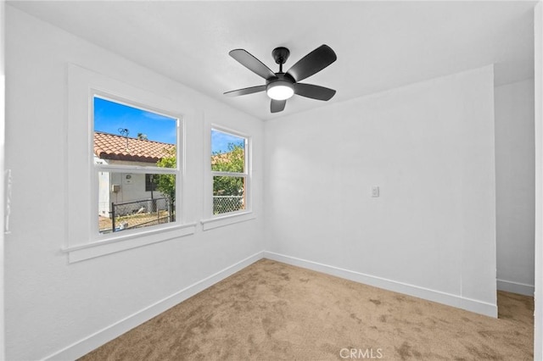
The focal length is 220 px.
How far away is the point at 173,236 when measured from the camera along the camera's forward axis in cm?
236

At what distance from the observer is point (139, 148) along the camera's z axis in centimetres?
218

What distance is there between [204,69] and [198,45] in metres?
0.37

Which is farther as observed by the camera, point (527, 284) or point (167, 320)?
point (527, 284)

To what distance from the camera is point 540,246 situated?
1.32 meters

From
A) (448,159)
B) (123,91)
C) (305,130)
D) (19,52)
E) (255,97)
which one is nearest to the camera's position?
(19,52)

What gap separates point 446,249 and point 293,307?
1.73m

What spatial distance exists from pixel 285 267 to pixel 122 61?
319 centimetres

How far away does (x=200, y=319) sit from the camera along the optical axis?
6.89 ft

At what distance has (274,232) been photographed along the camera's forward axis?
12.1 feet

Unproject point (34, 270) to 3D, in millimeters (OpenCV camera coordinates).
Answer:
(-1614, 615, 1489)

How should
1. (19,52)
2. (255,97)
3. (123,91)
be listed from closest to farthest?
(19,52), (123,91), (255,97)

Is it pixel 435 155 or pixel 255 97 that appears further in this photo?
pixel 255 97

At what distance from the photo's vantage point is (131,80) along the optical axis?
2.02m

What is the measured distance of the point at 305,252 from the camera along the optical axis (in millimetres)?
3350

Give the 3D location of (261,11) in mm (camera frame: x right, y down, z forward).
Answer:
(-65, -1122, 1450)

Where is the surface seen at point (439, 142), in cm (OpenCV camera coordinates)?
(181, -41, 237)

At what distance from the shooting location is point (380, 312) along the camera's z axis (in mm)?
2199

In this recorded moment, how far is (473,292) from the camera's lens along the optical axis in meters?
2.19

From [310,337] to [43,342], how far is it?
1.95 metres

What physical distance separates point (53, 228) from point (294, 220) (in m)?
2.72

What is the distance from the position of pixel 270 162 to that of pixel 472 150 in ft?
8.40

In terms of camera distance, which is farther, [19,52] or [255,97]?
[255,97]
